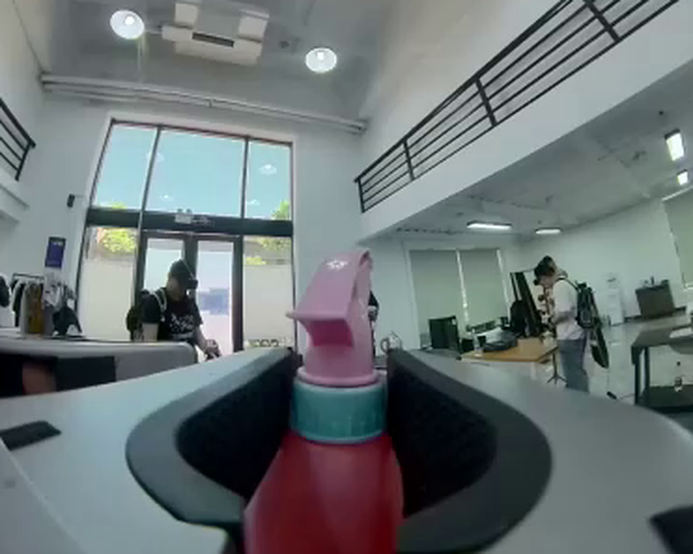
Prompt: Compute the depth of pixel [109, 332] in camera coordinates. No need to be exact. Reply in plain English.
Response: About 3.4 m.

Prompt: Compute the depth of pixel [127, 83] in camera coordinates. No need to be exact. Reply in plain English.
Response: About 3.0 m.

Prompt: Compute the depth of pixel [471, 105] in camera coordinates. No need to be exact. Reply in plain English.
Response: About 2.6 m.

